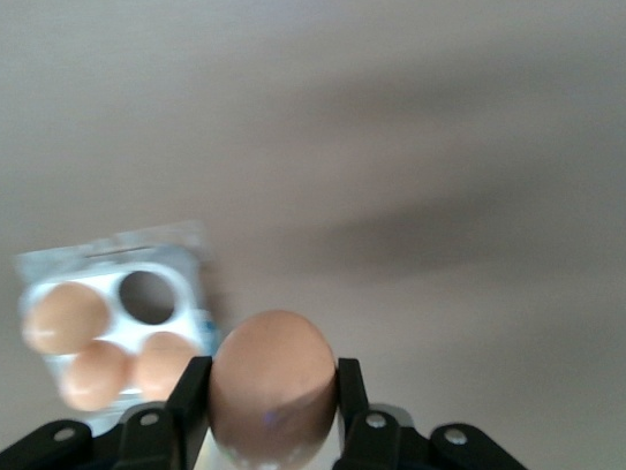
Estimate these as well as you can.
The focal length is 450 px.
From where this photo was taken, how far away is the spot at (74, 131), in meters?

0.265

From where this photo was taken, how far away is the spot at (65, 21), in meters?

0.240

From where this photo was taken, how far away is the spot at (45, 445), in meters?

0.104

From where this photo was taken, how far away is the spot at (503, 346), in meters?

0.326

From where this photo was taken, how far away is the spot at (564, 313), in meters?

0.315

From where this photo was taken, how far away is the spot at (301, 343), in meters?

0.145

